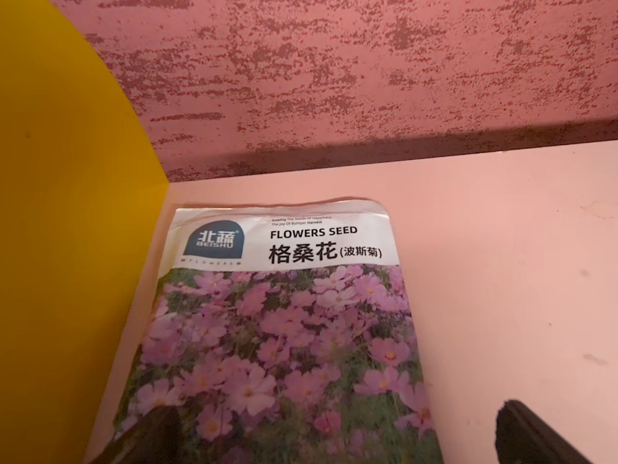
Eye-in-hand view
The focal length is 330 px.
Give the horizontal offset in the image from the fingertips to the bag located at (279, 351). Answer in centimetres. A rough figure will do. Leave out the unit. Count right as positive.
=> -2
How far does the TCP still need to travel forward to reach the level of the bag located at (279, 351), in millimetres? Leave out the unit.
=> 29
